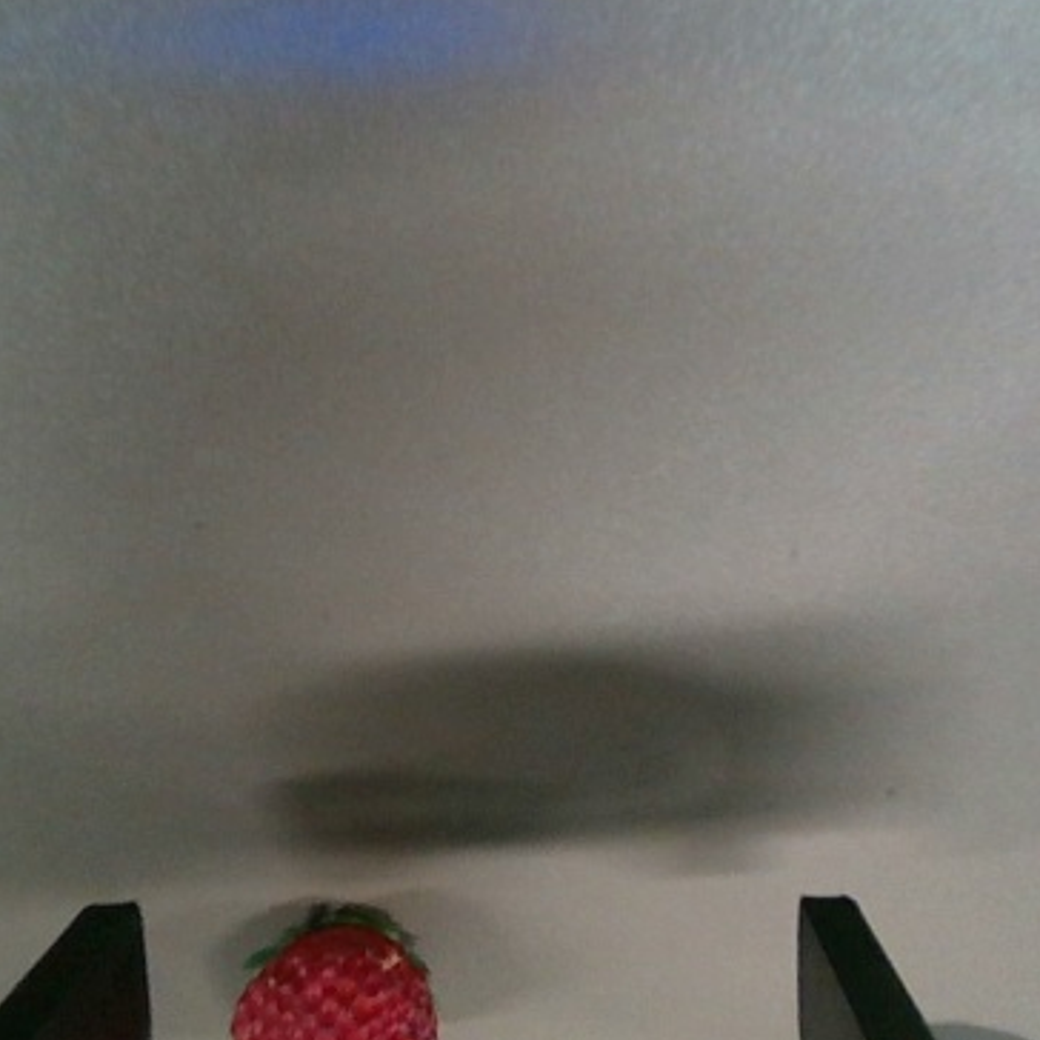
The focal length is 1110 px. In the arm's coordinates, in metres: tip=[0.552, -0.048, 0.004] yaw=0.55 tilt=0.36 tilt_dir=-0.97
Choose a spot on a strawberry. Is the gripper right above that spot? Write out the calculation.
Strawberry: pixel (332, 1027)
Where the gripper would land: (475, 871)
Gap right in the picture: about -0.020 m
Gap up in the picture: about -0.010 m
Picture right, in the arm's axes = (cos(yaw), sin(yaw)) = (cos(0.55), sin(0.55)) = (0.853, 0.523)
Picture up, in the arm's axes = (-sin(yaw), cos(yaw)) = (-0.523, 0.853)
Move = gap right * picture right + gap up * picture up = -0.020 * (0.853, 0.523) + (-0.010) * (-0.523, 0.853) = (-0.012, -0.019) m
Target = tip + move = (0.552, -0.048) + (-0.012, -0.019) = (0.540, -0.067) m
Length of the move = sqrt((-0.012)^2 + (-0.019)^2) = 0.022 m
Lined up (within 0.02 m)? 0.022 >= 0.02, so no
